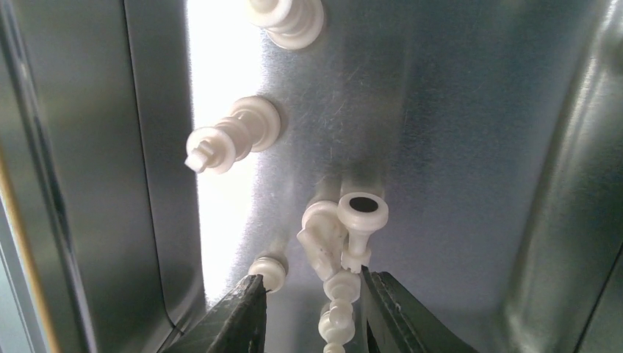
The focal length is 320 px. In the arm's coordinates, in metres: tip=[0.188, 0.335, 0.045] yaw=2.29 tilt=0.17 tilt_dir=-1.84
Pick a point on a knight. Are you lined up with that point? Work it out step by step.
Knight: at (319, 239)
Going straight down, the gripper lands at: (320, 282)
Gap right in the picture ~ -0.001 m
Gap up in the picture ~ 0.011 m
Picture right, in the arm's axes = (cos(yaw), sin(yaw)) = (cos(2.29), sin(2.29)) = (-0.659, 0.752)
Picture up, in the arm's axes = (-sin(yaw), cos(yaw)) = (-0.752, -0.659)
Move = gap right * picture right + gap up * picture up = -0.001 * (-0.659, 0.752) + 0.011 * (-0.752, -0.659) = (-0.008, -0.008) m
Goal = tip + move = (0.188, 0.335) + (-0.008, -0.008) = (0.180, 0.327) m
Length of the move = sqrt((-0.008)**2 + (-0.008)**2) = 0.011 m
Lined up (within 0.02 m)? 0.011 < 0.02, so yes
